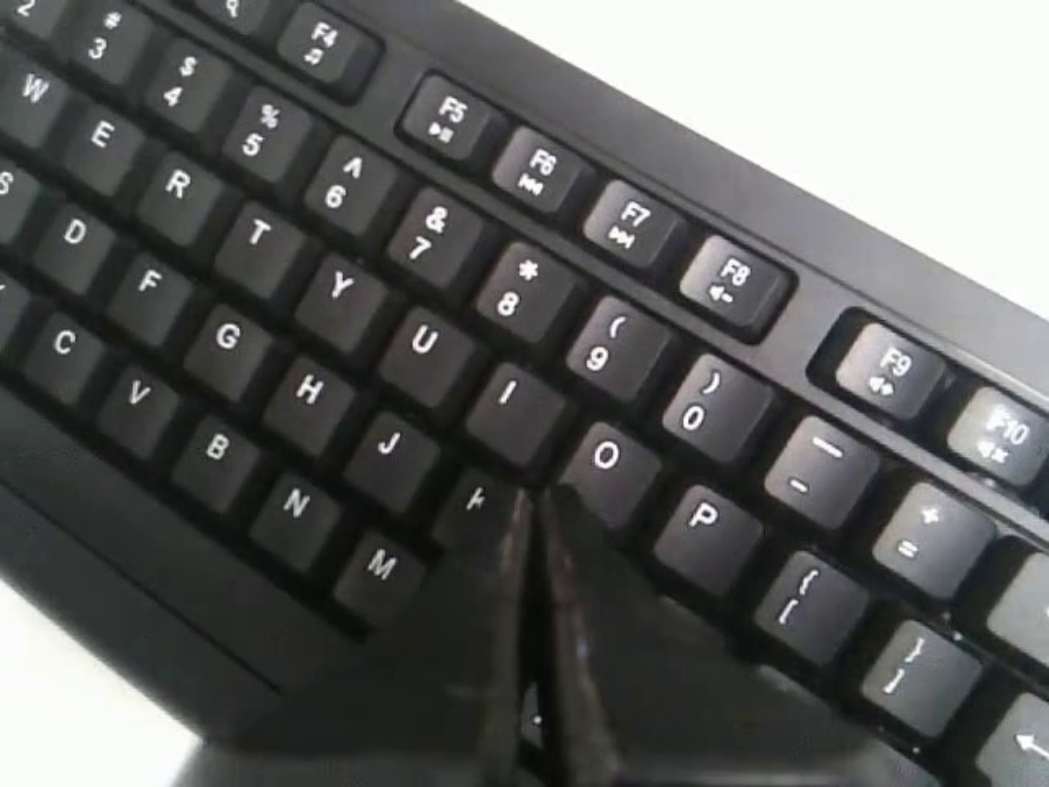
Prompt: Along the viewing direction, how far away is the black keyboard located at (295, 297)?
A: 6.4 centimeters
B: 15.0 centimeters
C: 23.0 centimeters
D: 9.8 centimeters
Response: B

